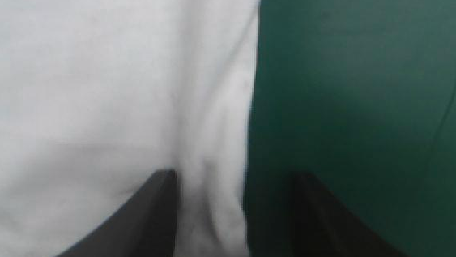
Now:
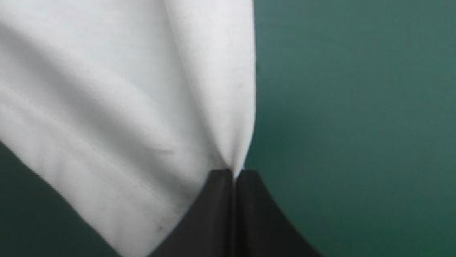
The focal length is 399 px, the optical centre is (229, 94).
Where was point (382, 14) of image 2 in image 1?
out of view
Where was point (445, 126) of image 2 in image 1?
out of view
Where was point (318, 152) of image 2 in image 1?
out of view
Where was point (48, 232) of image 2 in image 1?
out of view
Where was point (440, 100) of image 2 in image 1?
out of view
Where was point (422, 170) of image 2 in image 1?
out of view
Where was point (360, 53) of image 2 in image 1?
out of view
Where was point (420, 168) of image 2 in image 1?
out of view
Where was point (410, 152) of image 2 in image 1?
out of view
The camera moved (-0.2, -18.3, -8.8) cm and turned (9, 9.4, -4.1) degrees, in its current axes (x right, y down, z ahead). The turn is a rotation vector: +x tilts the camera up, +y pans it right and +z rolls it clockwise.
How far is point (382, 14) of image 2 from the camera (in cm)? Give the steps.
Same point in image 1: out of view, so can't triangulate
Depth by eye ≈ 18.6 cm
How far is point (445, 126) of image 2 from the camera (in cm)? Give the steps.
Same point in image 1: out of view, so can't triangulate
Depth by eye ≈ 19.3 cm
